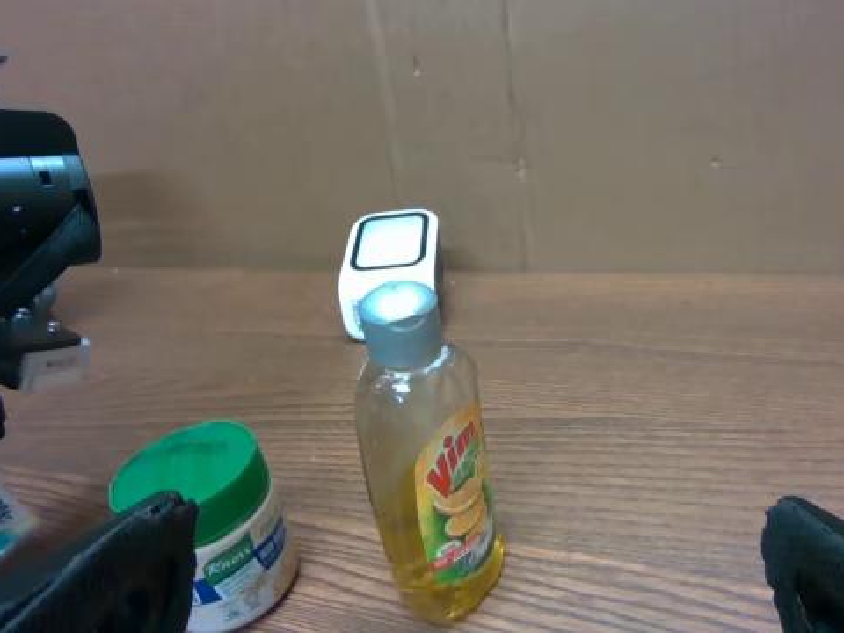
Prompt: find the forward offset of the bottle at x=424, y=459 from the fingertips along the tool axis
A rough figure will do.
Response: ~111 mm

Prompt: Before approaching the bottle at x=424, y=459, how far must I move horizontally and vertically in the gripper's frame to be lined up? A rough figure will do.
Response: left by 28 mm / down by 76 mm

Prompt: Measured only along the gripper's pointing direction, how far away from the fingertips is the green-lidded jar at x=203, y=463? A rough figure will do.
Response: ~133 mm

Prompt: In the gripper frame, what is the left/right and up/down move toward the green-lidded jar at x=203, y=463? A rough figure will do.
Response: left by 132 mm / down by 97 mm

